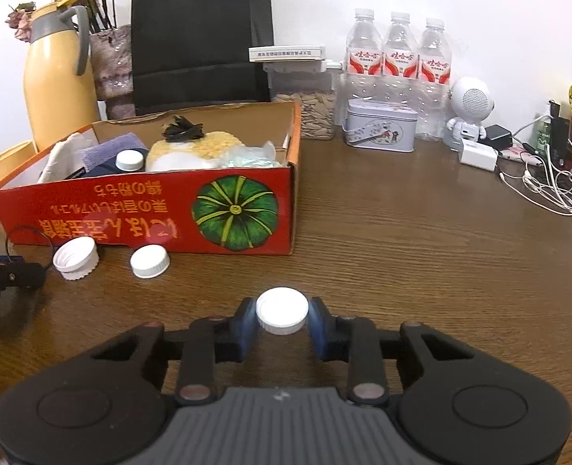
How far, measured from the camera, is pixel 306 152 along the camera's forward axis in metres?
0.402

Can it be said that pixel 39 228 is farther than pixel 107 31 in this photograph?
No

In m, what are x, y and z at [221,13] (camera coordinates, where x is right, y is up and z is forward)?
(-0.100, 0.343, 0.364)

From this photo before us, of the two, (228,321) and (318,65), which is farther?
(318,65)

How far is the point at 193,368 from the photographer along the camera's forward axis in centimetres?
6.4

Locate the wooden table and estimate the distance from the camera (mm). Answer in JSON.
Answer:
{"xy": [404, 226], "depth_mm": 250}

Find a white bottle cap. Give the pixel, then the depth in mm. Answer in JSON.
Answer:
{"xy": [282, 315], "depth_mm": 129}

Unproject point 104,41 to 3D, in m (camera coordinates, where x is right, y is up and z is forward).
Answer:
(-0.348, 0.369, 0.402)

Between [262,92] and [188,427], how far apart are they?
470mm

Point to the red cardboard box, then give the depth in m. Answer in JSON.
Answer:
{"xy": [145, 214], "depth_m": 0.200}

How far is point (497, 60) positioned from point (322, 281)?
0.548 m

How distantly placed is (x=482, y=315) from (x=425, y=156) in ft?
1.005

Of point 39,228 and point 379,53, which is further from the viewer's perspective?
point 379,53

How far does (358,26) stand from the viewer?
1.334 feet

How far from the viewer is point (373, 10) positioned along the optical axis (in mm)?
401

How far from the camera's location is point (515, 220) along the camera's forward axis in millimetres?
255

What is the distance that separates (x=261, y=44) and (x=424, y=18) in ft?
0.975

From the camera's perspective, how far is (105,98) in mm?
469

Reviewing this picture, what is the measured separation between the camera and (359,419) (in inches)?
1.87

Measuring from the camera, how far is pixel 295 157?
188mm
